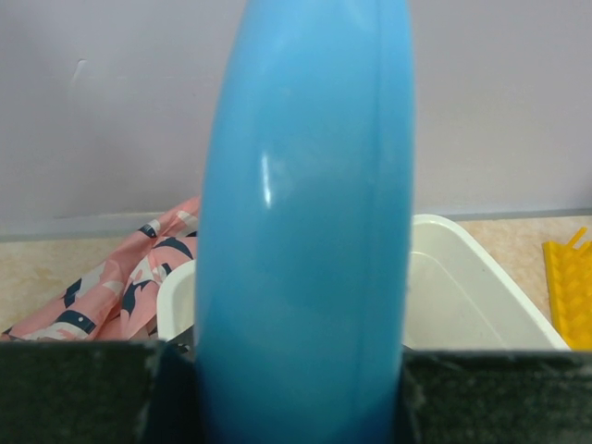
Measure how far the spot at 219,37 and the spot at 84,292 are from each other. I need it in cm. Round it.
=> About 34 centimetres apart.
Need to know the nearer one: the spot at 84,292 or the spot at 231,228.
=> The spot at 231,228, by the look of it.
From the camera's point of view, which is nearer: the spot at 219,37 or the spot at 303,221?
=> The closer one is the spot at 303,221.
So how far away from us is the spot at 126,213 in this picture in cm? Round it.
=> It's about 61 centimetres away.
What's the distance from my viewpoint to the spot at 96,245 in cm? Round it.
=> 59 centimetres from the camera.
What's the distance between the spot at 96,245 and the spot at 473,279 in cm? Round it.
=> Straight line: 51 centimetres.
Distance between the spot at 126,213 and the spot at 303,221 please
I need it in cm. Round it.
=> Straight line: 61 centimetres.
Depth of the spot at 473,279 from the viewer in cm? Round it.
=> It's 43 centimetres away.
